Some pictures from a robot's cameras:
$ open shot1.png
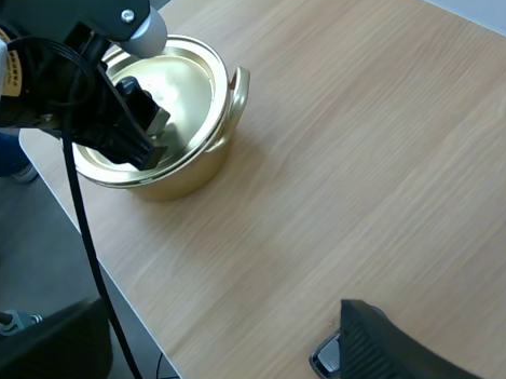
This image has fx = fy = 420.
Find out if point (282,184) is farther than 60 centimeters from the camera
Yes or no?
No.
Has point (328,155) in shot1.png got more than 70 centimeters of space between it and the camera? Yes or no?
No.
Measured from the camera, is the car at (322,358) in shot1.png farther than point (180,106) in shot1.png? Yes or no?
No.
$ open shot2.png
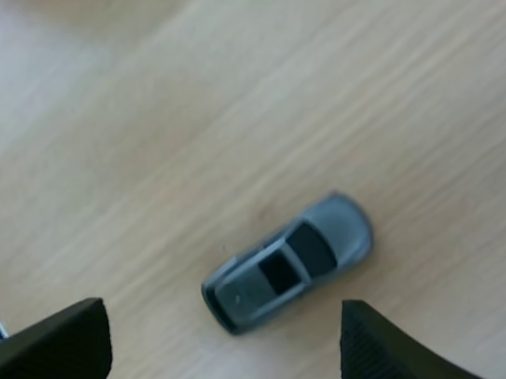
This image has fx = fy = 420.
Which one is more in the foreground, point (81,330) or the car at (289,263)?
Point (81,330).
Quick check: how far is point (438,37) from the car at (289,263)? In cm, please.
About 10.5 centimeters.
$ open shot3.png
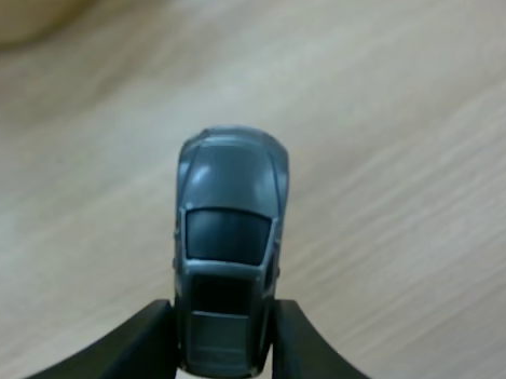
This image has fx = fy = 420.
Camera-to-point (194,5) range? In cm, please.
About 19.7 centimeters.
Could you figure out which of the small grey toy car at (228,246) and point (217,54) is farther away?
Point (217,54).
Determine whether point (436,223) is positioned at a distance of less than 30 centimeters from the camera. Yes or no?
Yes.
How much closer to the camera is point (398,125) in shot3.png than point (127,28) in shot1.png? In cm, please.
4.1 centimeters.
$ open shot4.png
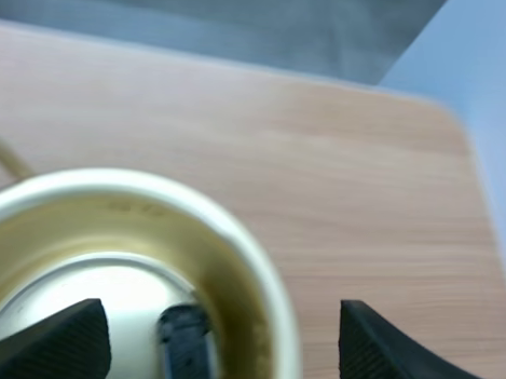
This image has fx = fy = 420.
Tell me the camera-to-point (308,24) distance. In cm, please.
About 125.5 centimeters.
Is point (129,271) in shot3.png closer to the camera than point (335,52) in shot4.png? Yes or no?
Yes.
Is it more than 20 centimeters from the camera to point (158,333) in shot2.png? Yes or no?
No.
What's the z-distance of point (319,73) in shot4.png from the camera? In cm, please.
About 119.3 centimeters.
